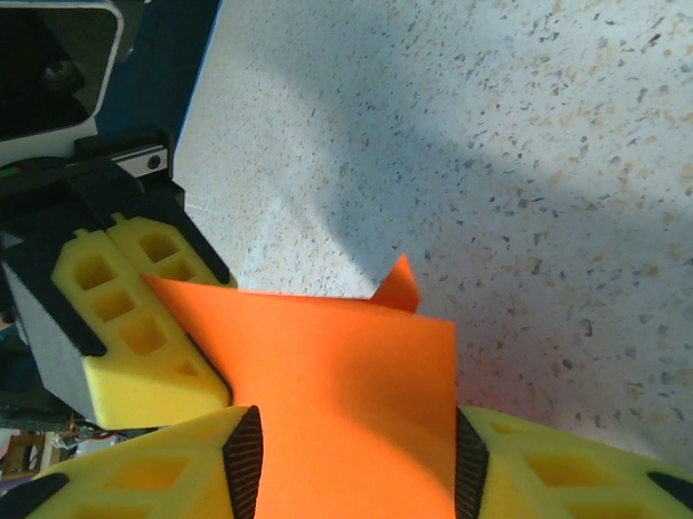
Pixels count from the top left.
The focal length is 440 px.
Q: How far into the scene is the point at column 472, row 376, counting from the camera, in centimetres?
A: I'd say 13.5 cm.
Q: How far into the scene is the point at column 314, row 156, counting from the camera, in centimetres?
A: I'd say 25.4 cm.
Q: How far into the scene is the point at column 613, row 209, counting from the camera, in centimetres?
A: I'd say 10.9 cm.
Q: How far into the scene is the point at column 484, row 318, counting from the camera, in centimetres?
A: I'd say 13.5 cm.
